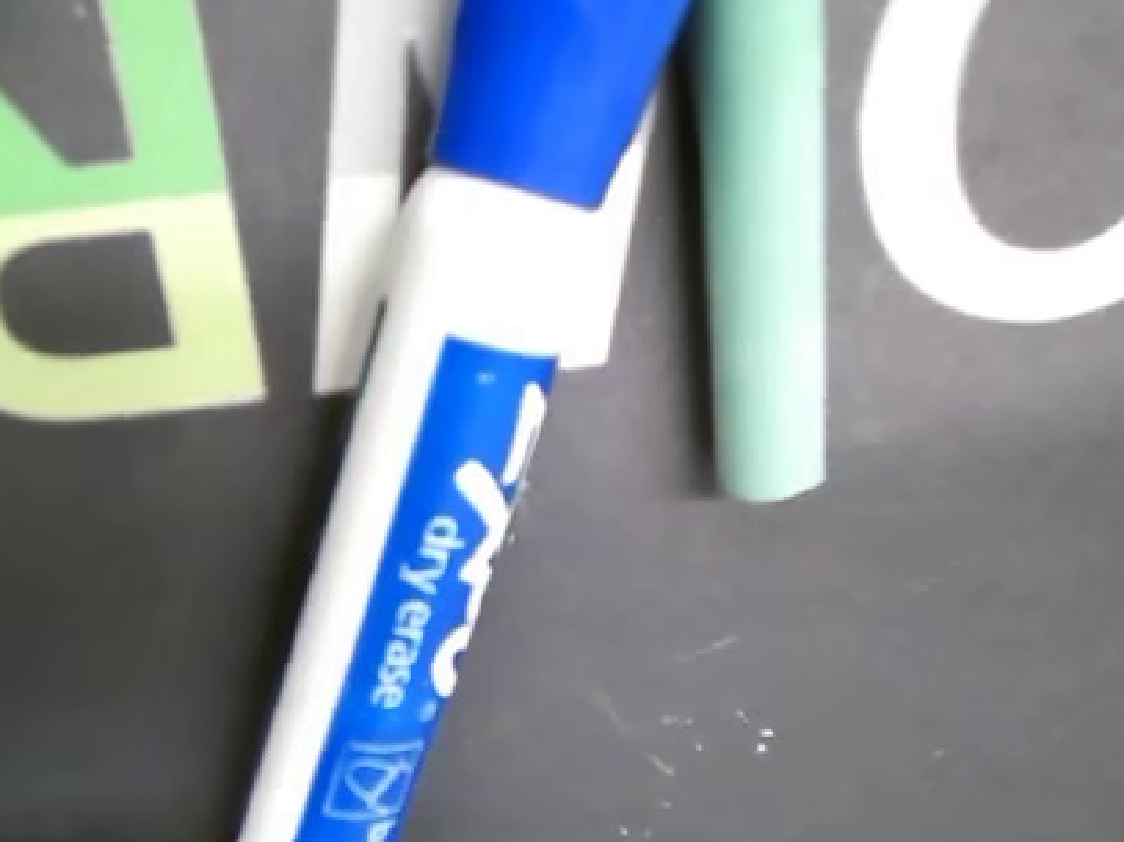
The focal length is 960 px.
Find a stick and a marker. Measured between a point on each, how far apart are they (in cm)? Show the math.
Stick: at (766, 172), depth ≈ 8.1 cm
Marker: at (412, 608), depth ≈ 8.7 cm
Offset across the image ≈ 4.8 cm
Depth offset = 8.7 − 8.1 = 0.6 cm
Straight-line distance = √(offset across the image² + depth offset²) = √(4.8² + 0.6²) = 4.8 cm
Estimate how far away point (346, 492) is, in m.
0.086
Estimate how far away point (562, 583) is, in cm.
10.6
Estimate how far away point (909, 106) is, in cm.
8.7
